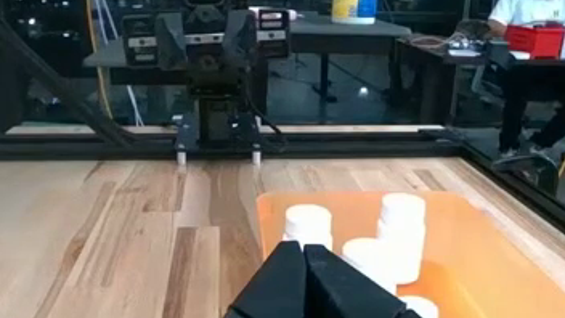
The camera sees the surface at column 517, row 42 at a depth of 2.46 m.
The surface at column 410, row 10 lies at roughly 3.43 m from the camera.
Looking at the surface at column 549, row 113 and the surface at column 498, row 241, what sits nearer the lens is the surface at column 498, row 241.
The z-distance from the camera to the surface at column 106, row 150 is 0.75 m.
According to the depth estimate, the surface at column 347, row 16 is 1.38 m from the camera.
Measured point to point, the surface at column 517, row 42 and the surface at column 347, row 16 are 1.43 m apart.
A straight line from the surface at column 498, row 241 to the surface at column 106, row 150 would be 0.55 m long.
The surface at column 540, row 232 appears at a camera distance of 0.57 m.
